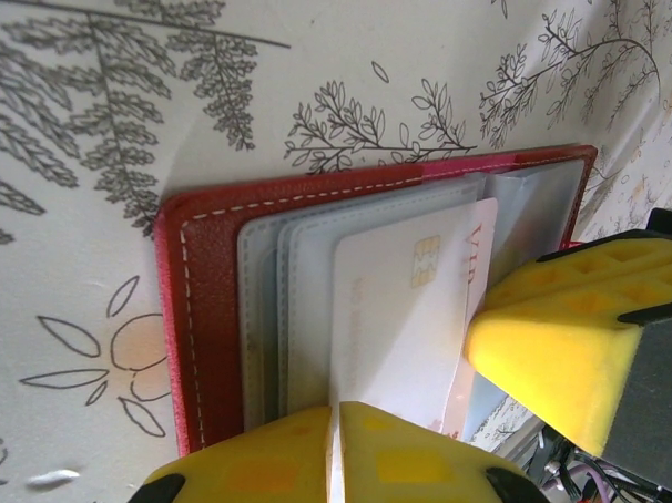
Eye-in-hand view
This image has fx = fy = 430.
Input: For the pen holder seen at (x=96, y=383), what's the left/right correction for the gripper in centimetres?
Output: This photo doesn't show any pen holder.
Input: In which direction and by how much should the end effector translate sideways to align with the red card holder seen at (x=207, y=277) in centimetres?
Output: 2.0 cm left
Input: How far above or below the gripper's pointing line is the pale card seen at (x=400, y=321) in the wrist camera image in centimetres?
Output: 1.6 cm up
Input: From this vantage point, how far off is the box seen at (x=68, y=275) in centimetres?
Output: I'd need a view that shows the box, and this one doesn't.
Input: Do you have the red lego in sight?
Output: no
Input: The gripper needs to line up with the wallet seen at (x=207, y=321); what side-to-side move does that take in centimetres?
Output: 2.1 cm left
